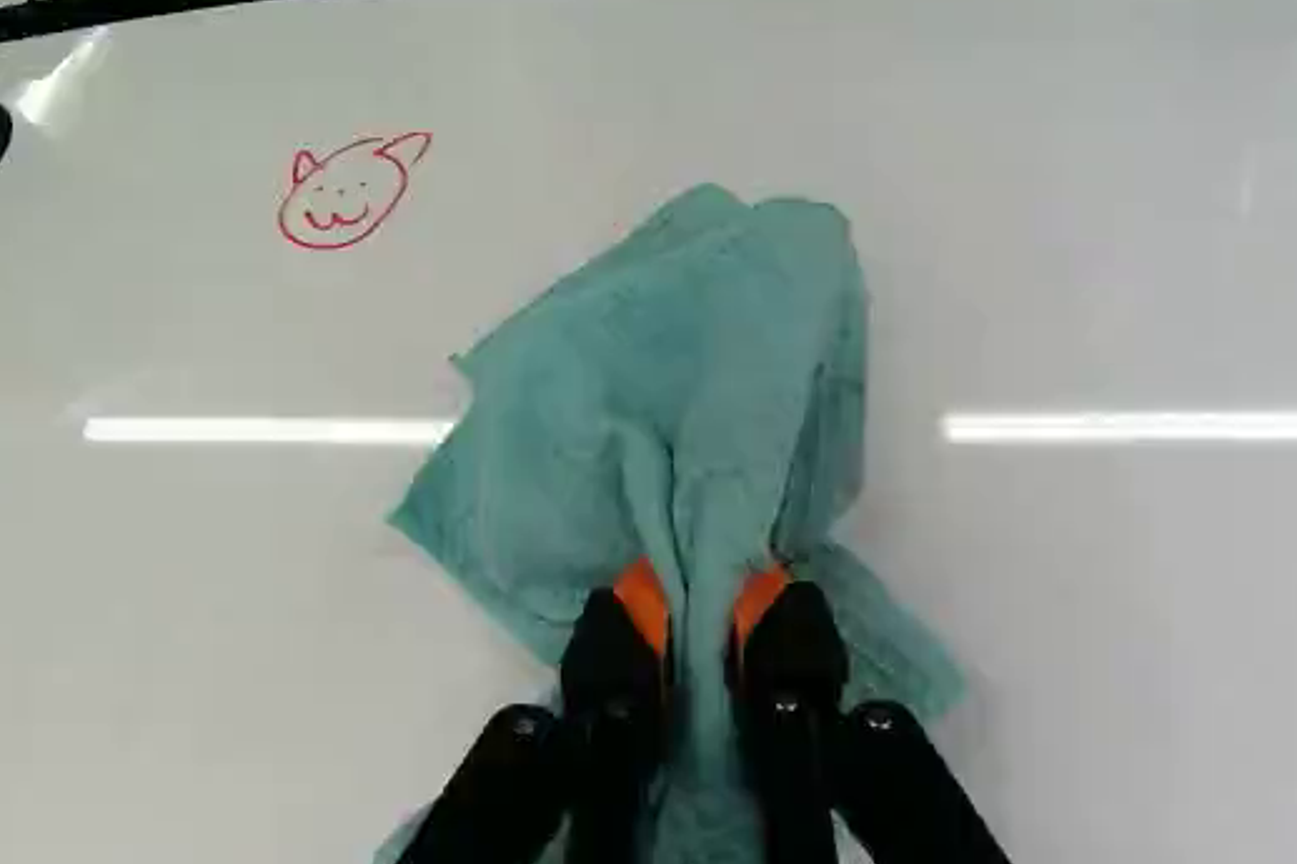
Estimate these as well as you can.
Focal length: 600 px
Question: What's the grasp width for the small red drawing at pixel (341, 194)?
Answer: 6.3cm

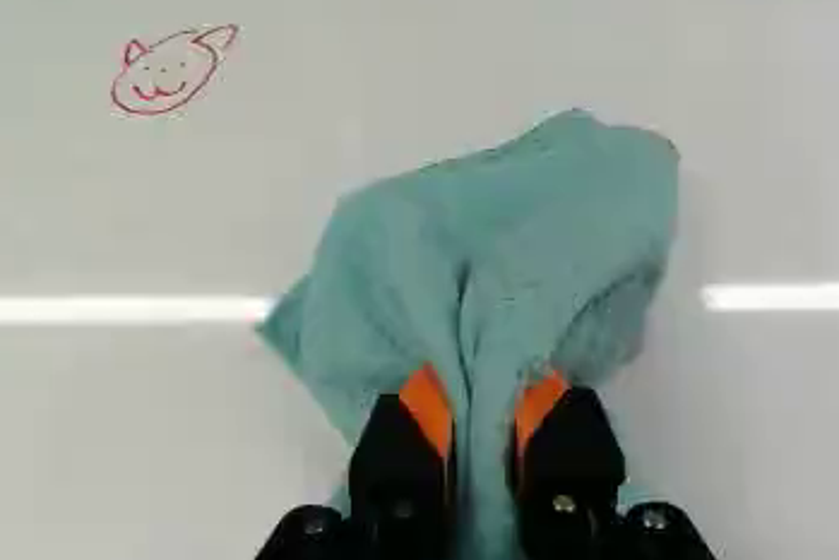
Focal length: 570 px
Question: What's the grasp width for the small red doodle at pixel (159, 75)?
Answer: 6.5cm

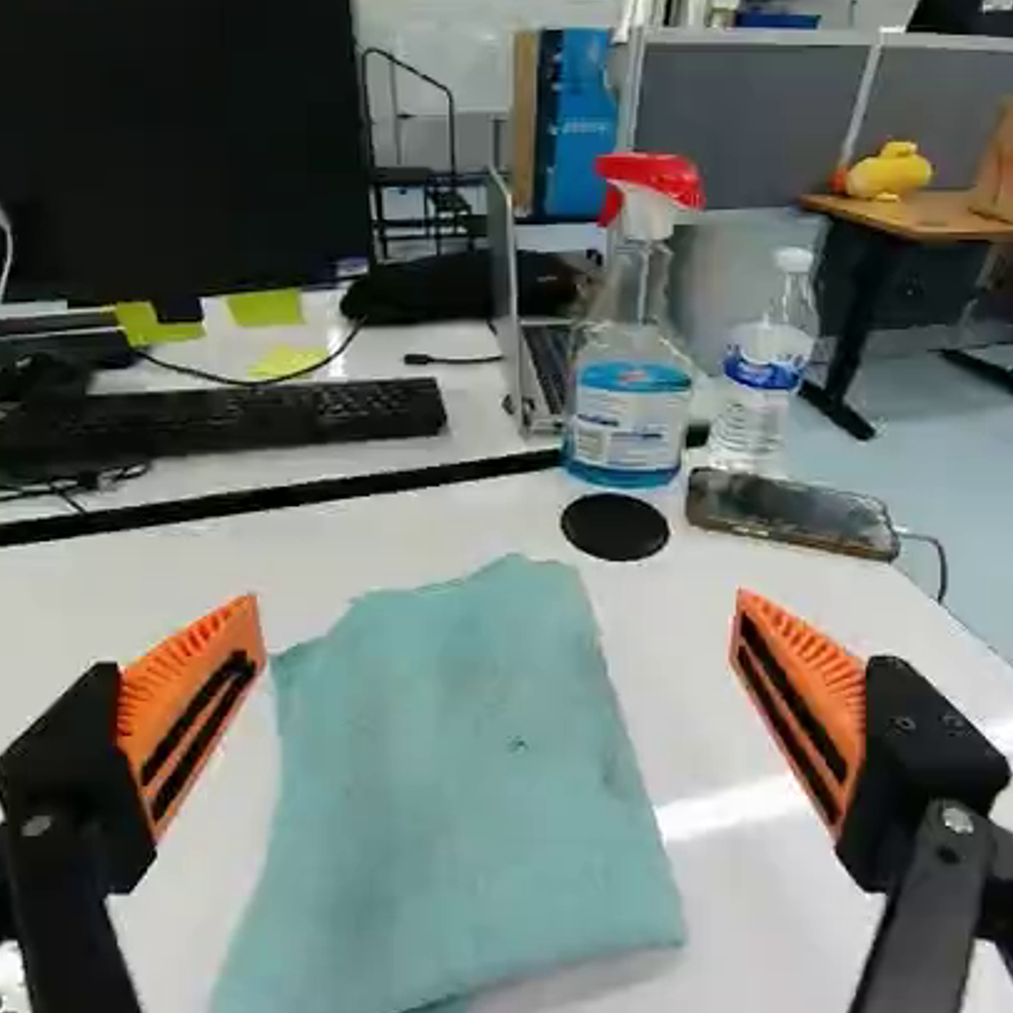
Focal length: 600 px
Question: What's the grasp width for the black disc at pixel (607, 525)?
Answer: 8.7cm

